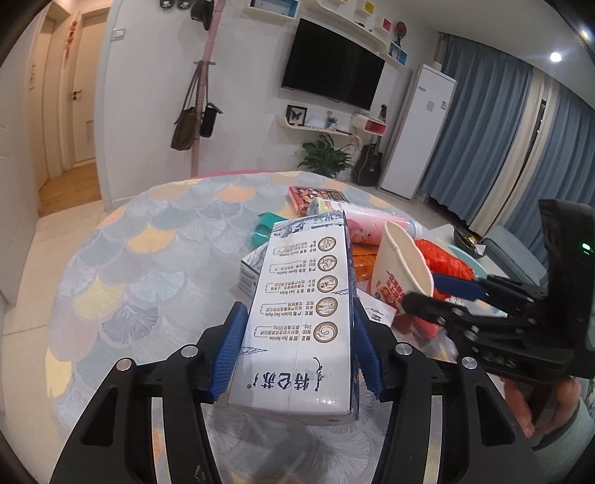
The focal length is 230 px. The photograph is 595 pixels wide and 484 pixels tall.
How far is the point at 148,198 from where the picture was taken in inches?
10.72

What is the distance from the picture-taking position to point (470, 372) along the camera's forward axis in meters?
0.052

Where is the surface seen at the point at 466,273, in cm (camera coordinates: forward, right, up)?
(21.9, 19.8, -3.6)

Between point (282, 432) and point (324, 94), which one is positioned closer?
point (282, 432)

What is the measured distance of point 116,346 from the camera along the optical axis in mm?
125

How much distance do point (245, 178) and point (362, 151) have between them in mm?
2434

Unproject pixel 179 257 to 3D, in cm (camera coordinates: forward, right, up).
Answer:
(21.4, -11.9, -1.6)

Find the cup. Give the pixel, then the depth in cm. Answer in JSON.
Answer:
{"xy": [400, 262], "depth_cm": 17.7}

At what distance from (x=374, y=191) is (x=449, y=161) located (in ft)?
3.564

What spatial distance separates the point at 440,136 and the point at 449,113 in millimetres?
353

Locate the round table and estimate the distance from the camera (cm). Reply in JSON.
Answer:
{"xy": [146, 262], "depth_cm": 19.7}

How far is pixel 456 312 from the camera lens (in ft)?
0.394

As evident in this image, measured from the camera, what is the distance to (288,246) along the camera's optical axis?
0.140 meters

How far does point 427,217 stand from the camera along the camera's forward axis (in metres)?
2.418

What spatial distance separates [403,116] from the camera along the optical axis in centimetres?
221.9

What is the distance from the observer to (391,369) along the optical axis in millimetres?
65

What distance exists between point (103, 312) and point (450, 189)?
3126mm

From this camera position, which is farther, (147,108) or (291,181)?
(147,108)

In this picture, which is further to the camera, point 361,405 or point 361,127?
point 361,127
